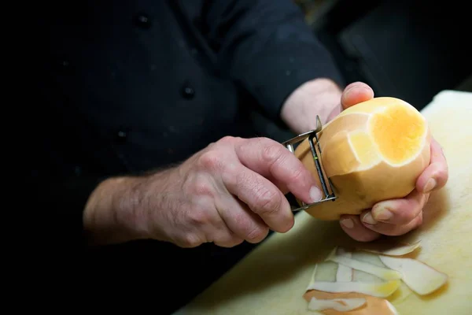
How much distance separates the camera from the vegetable peeler? Use a full sentence. The vegetable peeler lies at roughly 52.6 cm from the camera.
